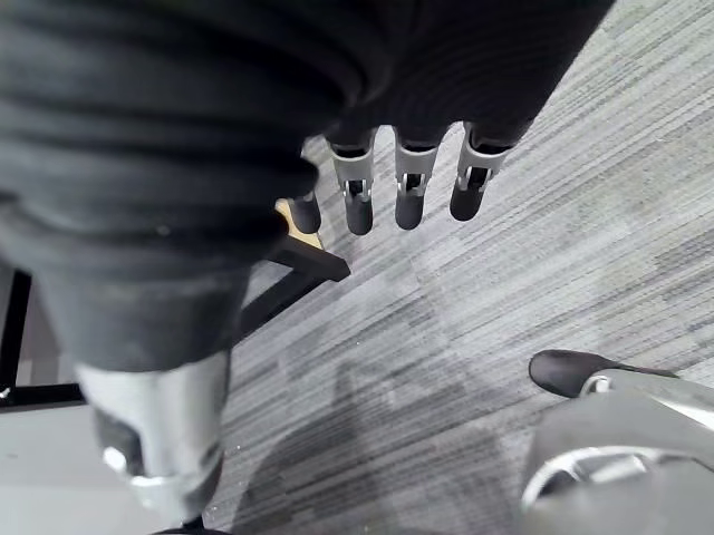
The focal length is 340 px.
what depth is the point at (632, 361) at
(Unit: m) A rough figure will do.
0.51 metres
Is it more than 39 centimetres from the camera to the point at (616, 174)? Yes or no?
yes
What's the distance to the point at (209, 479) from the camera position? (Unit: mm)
95 millimetres
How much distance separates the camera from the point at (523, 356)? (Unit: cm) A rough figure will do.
58 centimetres
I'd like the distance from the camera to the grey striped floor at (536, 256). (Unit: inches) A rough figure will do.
23 inches
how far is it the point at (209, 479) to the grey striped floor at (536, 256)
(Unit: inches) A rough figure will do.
25 inches
